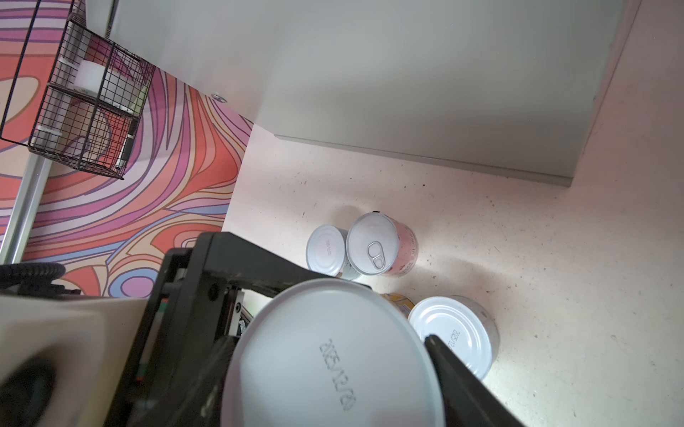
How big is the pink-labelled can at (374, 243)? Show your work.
Actual size ≈ 9.2 cm
Edges: (346, 242), (417, 245)
Size in the image = √((417 − 346)² + (245 − 242)²) = 71 px
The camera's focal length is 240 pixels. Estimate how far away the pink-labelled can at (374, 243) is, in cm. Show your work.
Depth = focal length × actual size / size in the image = 240 × 9.2 / 71 = 31.1 cm
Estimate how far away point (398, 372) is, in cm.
7.8
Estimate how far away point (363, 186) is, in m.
0.403
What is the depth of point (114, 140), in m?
0.530
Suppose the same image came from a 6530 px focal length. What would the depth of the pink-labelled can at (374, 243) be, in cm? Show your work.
Depth = focal length × actual size / size in the image = 6530 × 9.2 / 71 = 846.1 cm
